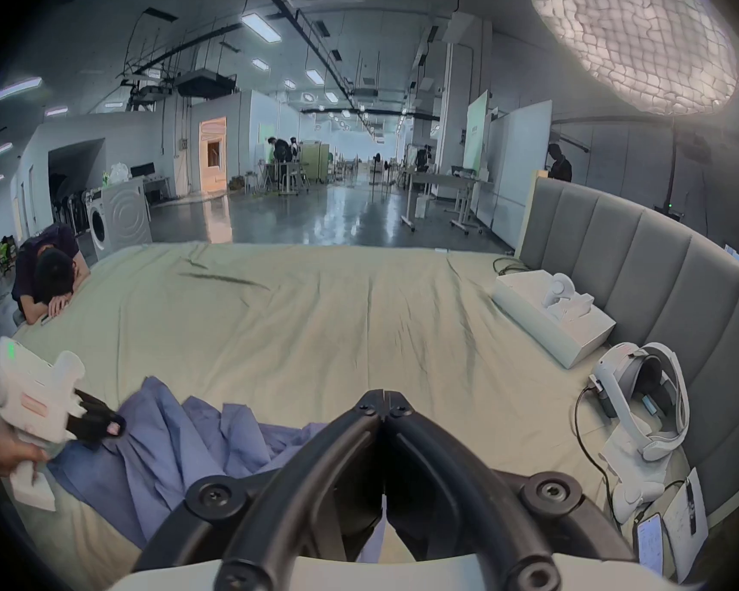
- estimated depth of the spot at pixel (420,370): 0.387 m
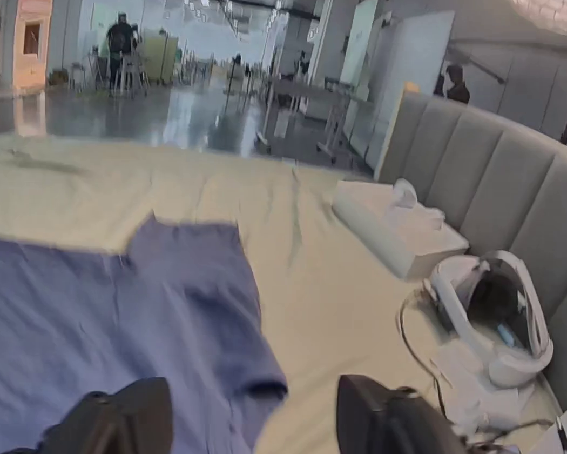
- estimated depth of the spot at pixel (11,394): 0.188 m
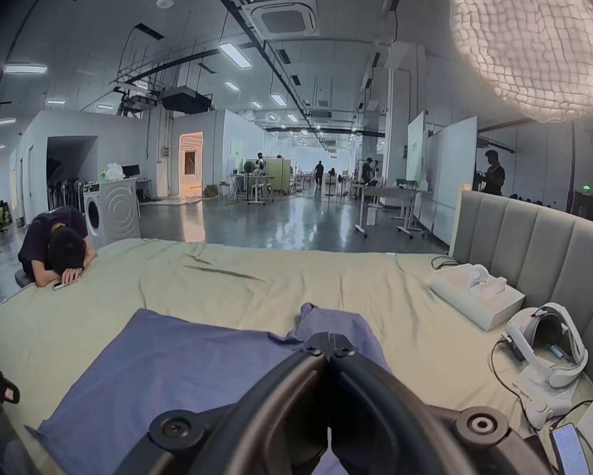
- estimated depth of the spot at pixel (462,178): 2.227 m
